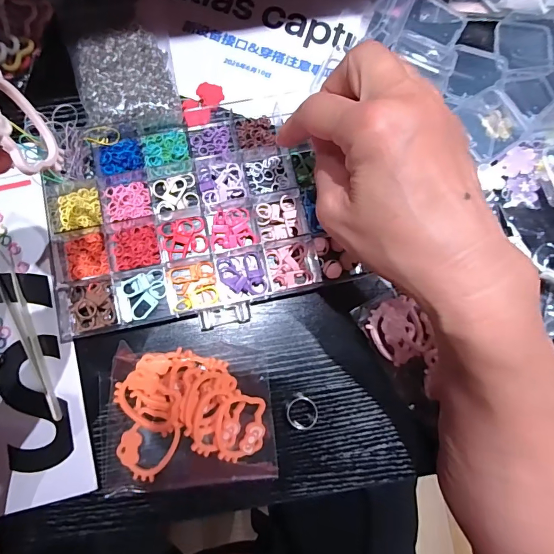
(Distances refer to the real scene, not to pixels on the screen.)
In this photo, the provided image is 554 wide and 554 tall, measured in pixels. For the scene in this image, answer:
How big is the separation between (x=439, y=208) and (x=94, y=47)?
0.879 feet

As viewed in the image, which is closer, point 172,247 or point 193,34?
point 172,247

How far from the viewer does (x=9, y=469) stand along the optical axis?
0.240 m

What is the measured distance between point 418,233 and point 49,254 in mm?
233

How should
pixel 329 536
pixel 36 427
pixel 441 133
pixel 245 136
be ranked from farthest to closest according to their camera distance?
pixel 329 536 > pixel 245 136 > pixel 36 427 > pixel 441 133

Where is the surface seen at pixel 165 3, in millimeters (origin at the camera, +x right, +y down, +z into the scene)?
(-90, -219, 302)

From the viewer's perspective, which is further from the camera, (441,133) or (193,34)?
(193,34)

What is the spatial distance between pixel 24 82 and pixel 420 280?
0.304 meters

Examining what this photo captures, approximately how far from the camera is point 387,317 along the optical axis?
272mm

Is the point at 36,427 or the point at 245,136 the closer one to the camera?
the point at 36,427

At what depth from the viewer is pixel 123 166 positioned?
0.902 feet

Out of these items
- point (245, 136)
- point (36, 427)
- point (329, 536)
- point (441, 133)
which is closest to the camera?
point (441, 133)

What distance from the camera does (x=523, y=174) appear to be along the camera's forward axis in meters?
0.323

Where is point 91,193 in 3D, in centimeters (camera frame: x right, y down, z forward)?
(-13.2, -6.0, 26.8)

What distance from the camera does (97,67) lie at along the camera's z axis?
27.4cm

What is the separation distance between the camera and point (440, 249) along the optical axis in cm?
19.0

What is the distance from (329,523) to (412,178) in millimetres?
480

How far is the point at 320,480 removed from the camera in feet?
0.905

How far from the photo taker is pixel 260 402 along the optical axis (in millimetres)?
266

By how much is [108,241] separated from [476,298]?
0.220 metres

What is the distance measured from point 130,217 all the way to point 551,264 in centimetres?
30.7

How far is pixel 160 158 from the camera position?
279 millimetres

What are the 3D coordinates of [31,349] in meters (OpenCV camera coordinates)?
(-0.163, 0.047, 0.249)
